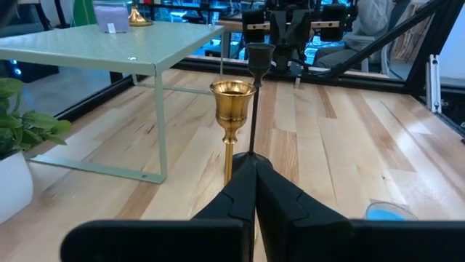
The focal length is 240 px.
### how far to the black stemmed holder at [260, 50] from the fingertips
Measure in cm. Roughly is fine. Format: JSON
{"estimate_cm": 18}

